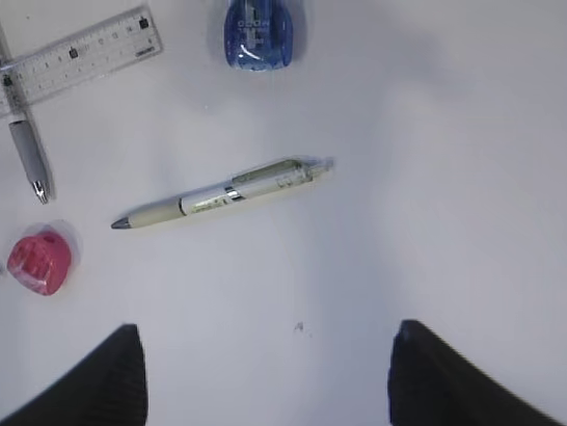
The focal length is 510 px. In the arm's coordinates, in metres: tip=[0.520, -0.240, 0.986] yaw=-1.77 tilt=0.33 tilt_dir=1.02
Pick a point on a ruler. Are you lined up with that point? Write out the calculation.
Ruler: pixel (123, 41)
Spot straight below the gripper: (357, 176)
Offset right in the picture ≈ -0.149 m
Offset up in the picture ≈ 0.074 m
Picture right, in the arm's axes = (cos(yaw), sin(yaw)) = (cos(-1.77), sin(-1.77)) = (-0.198, -0.980)
Picture up, in the arm's axes = (-sin(yaw), cos(yaw)) = (0.980, -0.198)
Move = offset right · picture right + offset up · picture up = -0.149 · (-0.198, -0.980) + 0.074 · (0.980, -0.198) = (0.102, 0.131) m
Target = tip + move = (0.520, -0.240) + (0.102, 0.131) = (0.622, -0.109) m
Distance to move = √(0.102² + 0.131²) = 0.166 m
Lined up (within 0.02 m)? 0.166 ≥ 0.02, so no
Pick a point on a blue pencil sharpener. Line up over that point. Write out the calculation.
Blue pencil sharpener: pixel (259, 25)
Spot straight below the gripper: (357, 176)
Offset right in the picture ≈ -0.056 m
Offset up in the picture ≈ 0.081 m
Picture right, in the arm's axes = (cos(yaw), sin(yaw)) = (cos(-1.77), sin(-1.77)) = (-0.198, -0.980)
Picture up, in the arm's axes = (-sin(yaw), cos(yaw)) = (0.980, -0.198)
Move = offset right · picture right + offset up · picture up = -0.056 · (-0.198, -0.980) + 0.081 · (0.980, -0.198) = (0.090, 0.039) m
Target = tip + move = (0.520, -0.240) + (0.090, 0.039) = (0.610, -0.201) m
Distance to move = √(0.090² + 0.039²) = 0.098 m
Already lined up (within 0.02 m)? 0.098 ≥ 0.02, so no
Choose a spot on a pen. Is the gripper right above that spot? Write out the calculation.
Pen: pixel (286, 174)
Spot straight below the gripper: (357, 176)
Offset right in the picture ≈ -0.040 m
Offset up in the picture ≈ 0.001 m
Picture right, in the arm's axes = (cos(yaw), sin(yaw)) = (cos(-1.77), sin(-1.77)) = (-0.198, -0.980)
Picture up, in the arm's axes = (-sin(yaw), cos(yaw)) = (0.980, -0.198)
Move = offset right · picture right + offset up · picture up = -0.040 · (-0.198, -0.980) + 0.001 · (0.980, -0.198) = (0.009, 0.039) m
Target = tip + move = (0.520, -0.240) + (0.009, 0.039) = (0.529, -0.201) m
Distance to move = √(0.009² + 0.039²) = 0.040 m
Lined up (within 0.02 m)? 0.040 ≥ 0.02, so no
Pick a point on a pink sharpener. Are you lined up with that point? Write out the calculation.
Pink sharpener: pixel (39, 260)
Spot straight below the gripper: (357, 176)
Offset right in the picture ≈ -0.206 m
Offset up in the picture ≈ -0.066 m
Picture right, in the arm's axes = (cos(yaw), sin(yaw)) = (cos(-1.77), sin(-1.77)) = (-0.198, -0.980)
Picture up, in the arm's axes = (-sin(yaw), cos(yaw)) = (0.980, -0.198)
Move = offset right · picture right + offset up · picture up = -0.206 · (-0.198, -0.980) + (-0.066) · (0.980, -0.198) = (-0.024, 0.215) m
Target = tip + move = (0.520, -0.240) + (-0.024, 0.215) = (0.496, -0.025) m
Distance to move = √((-0.024)² + 0.215²) = 0.216 m
Lined up (within 0.02 m)? 0.216 ≥ 0.02, so no
